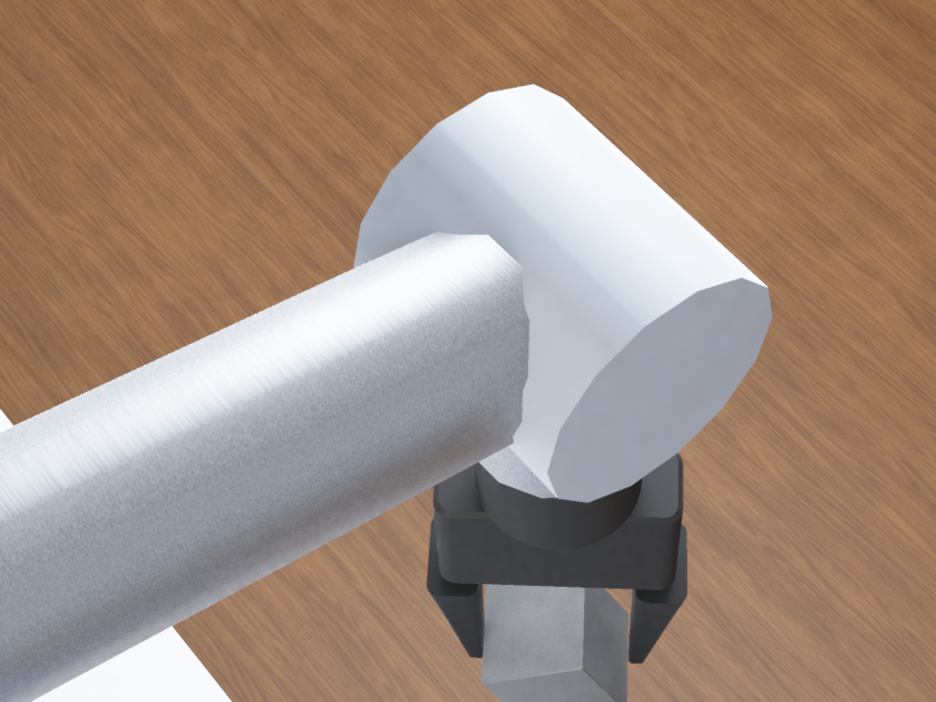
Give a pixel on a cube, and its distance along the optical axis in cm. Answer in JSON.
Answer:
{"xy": [554, 644], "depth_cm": 83.6}

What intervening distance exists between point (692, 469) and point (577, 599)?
129.2cm

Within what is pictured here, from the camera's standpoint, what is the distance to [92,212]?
2321mm

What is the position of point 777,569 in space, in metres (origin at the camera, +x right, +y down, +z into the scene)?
(0.304, 0.214, 2.053)

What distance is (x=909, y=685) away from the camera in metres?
1.98

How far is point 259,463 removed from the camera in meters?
0.56

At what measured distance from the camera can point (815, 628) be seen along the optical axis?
6.613 ft

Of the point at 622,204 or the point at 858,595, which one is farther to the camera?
the point at 858,595

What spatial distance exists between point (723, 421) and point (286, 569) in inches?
18.66

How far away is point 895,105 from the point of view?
2398 mm

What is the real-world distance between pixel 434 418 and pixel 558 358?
0.04 meters

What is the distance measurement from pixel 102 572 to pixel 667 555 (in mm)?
277

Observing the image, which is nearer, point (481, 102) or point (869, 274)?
point (481, 102)

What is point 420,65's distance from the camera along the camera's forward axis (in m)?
2.44

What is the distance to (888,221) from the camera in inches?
90.58

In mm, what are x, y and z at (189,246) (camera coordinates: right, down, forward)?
(-305, -115, 2292)

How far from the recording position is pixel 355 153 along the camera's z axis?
2.37m

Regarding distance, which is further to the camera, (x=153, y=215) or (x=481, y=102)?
(x=153, y=215)
